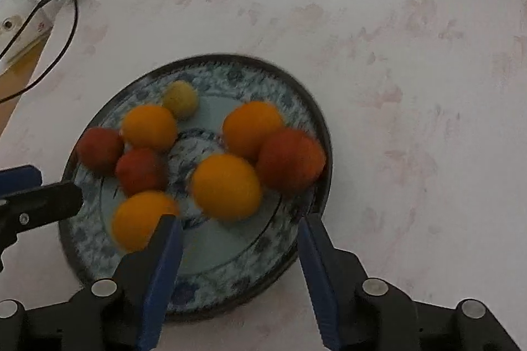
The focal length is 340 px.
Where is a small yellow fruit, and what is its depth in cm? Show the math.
Pixel: (181, 100)
Opposite edges: (168, 86), (195, 112)
Size in pixels = √((195 - 168)² + (112 - 86)²) = 37 px
Physical size ≈ 2.5 cm
Distance = focal length · physical size / size in pixels = 340 · 2.5 / 37 = 23.0 cm
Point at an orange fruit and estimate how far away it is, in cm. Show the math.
Pixel: (227, 189)
Opposite edges: (190, 187), (261, 187)
Size in pixels = 261 - 190 = 71 px
Physical size ≈ 3.6 cm
Distance = focal length · physical size / size in pixels = 340 · 3.6 / 71 = 17.2 cm
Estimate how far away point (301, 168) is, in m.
0.15
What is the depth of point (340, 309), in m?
0.07
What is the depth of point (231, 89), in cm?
23.0
